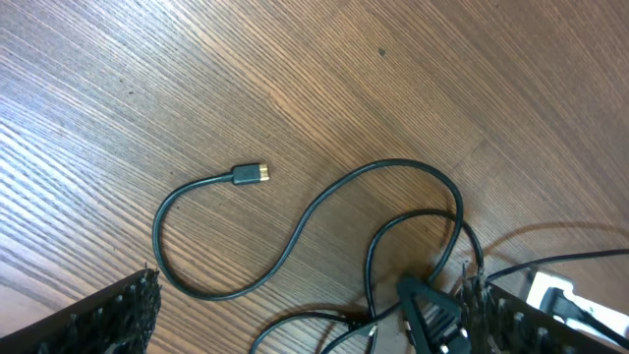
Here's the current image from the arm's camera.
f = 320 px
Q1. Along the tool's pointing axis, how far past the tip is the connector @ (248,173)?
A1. 0.149 m

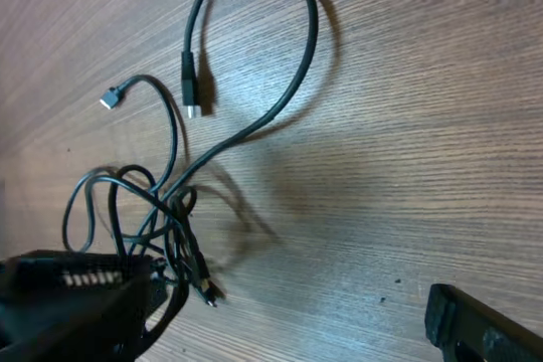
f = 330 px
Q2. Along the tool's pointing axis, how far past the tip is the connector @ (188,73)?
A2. 0.200 m

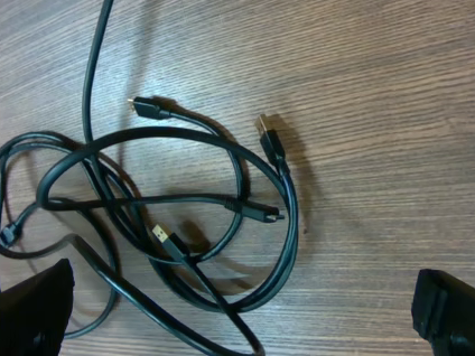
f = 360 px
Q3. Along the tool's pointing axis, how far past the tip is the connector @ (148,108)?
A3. 0.174 m

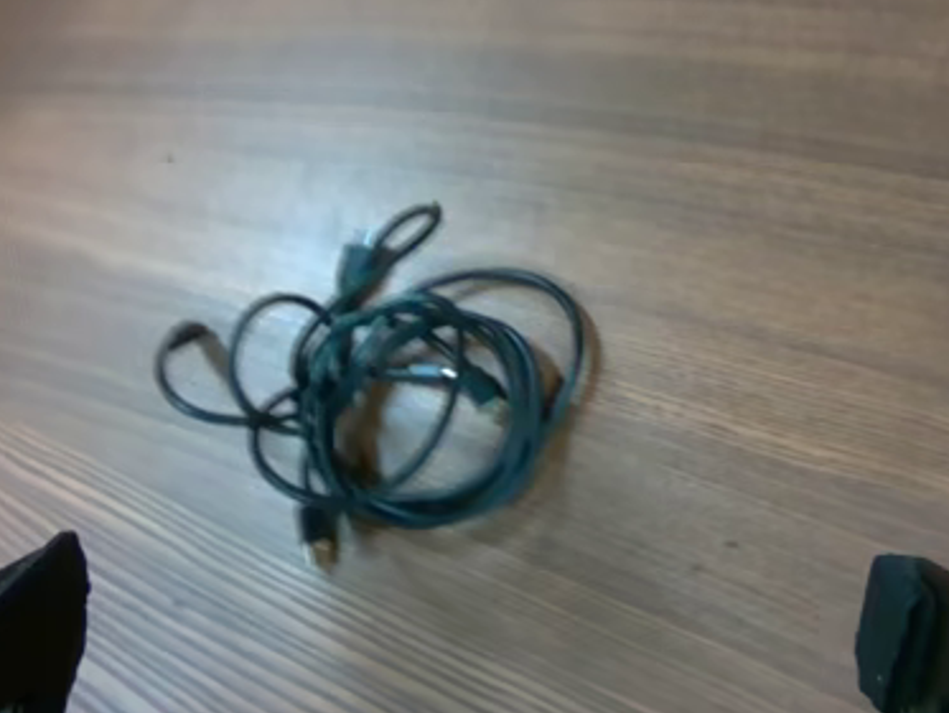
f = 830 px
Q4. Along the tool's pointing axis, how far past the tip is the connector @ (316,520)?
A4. 0.266 m

